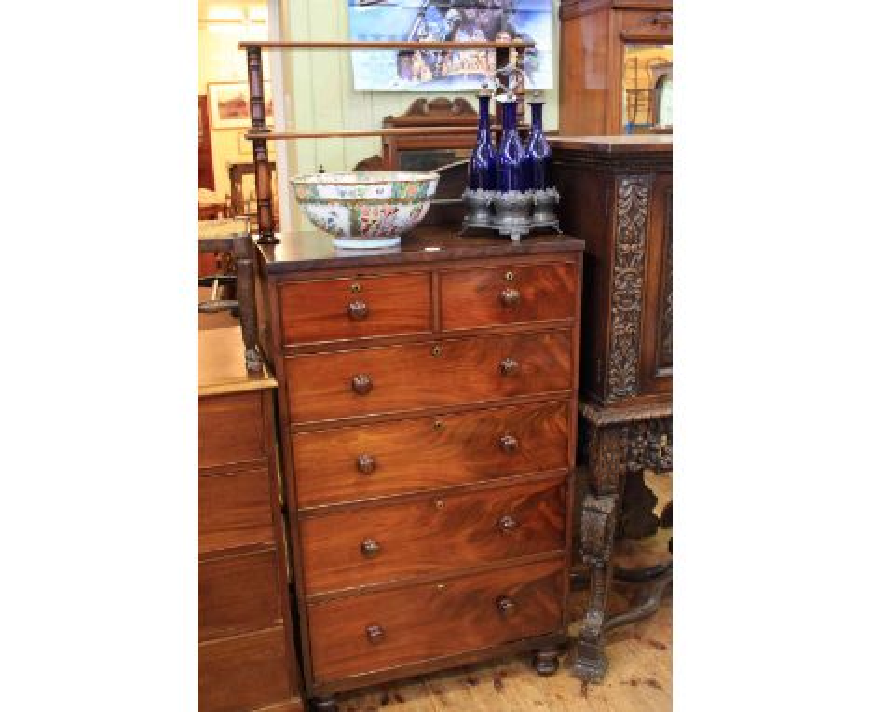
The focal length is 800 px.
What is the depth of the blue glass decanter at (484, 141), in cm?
169.4
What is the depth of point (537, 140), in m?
1.692
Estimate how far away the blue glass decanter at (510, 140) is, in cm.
167.0
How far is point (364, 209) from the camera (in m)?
1.558
